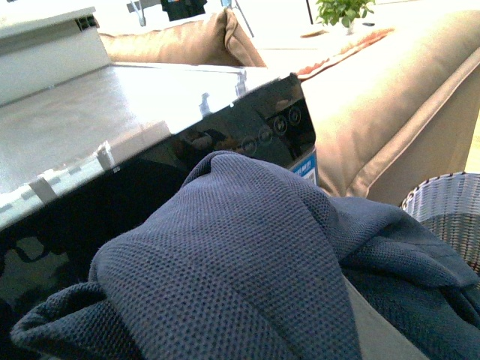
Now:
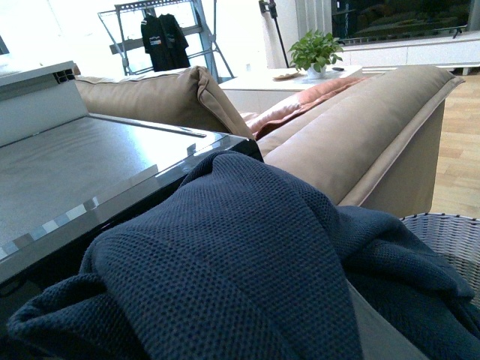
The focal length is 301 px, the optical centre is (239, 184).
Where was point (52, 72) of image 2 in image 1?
[74, 18]
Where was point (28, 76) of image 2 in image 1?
[50, 21]
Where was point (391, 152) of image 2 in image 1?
[433, 103]
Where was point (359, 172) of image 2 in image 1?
[398, 122]
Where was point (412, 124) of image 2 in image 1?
[458, 74]
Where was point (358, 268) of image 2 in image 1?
on the gripper
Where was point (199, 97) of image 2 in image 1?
[226, 43]
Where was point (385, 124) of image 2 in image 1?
[428, 72]
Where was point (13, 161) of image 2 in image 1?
[41, 107]
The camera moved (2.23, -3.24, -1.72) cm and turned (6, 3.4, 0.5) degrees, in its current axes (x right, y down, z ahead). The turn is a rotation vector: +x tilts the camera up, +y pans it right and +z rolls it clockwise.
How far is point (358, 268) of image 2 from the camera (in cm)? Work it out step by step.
Match in image 1: it moves with the camera, so can't triangulate
Depth ≈ 9.1 cm
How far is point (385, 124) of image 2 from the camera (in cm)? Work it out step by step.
Match in image 1: (428, 72)
Lens distortion: small
Corrected for the turn = (428, 72) rotated by (-6, -3.4, -0.5) degrees = (398, 108)
Shift in y = 108 - 124 = -16 px
Pixels from centre = 108 - 184 = -76 px
Depth = (focal length × move down - pixels from centre × move ahead) / shift = (301 × (-3.24) - (-76) × (-1.72)) / (-16) = (-975.24 - 130.72) / (-16) = -1105.96 / (-16) = 69.1 cm
